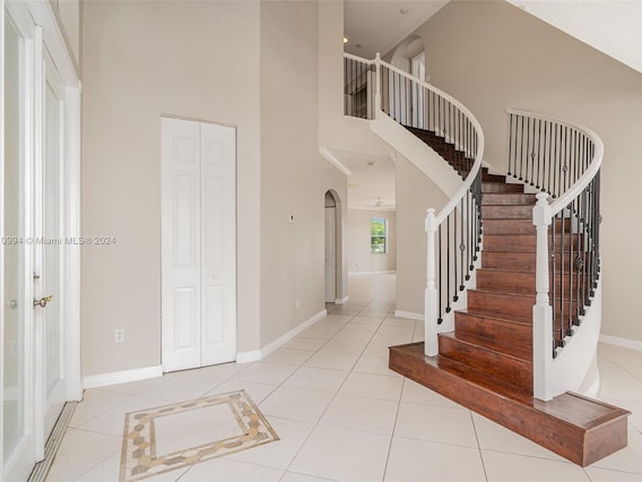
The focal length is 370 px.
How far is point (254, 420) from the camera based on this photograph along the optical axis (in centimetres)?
259

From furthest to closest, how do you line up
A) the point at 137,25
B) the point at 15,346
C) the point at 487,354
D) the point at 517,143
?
the point at 517,143 > the point at 137,25 > the point at 487,354 > the point at 15,346

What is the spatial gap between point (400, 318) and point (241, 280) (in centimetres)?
303

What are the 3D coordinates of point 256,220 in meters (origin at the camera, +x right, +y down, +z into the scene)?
(-0.68, -0.22, 3.88)

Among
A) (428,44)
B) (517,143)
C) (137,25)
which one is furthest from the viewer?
(428,44)

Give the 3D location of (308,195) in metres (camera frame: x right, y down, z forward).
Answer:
(-0.18, -0.65, 5.25)

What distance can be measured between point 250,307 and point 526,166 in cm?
424

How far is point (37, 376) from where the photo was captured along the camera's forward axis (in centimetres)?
213

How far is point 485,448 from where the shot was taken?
2175 mm

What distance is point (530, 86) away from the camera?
5.07 meters

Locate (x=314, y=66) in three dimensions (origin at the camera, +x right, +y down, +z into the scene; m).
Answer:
(-0.08, -2.48, 5.22)

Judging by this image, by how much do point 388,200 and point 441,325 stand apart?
8426 millimetres

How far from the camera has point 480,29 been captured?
584 cm

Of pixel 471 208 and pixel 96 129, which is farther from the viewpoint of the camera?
pixel 471 208

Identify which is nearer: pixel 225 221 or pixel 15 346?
pixel 15 346

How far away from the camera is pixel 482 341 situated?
303 centimetres

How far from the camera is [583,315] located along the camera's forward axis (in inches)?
106

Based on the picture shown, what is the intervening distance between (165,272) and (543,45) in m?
5.55

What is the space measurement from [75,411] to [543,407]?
127 inches

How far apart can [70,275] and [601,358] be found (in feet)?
16.7

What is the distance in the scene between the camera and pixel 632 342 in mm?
4089

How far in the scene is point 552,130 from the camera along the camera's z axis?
15.5ft

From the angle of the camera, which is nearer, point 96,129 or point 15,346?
point 15,346
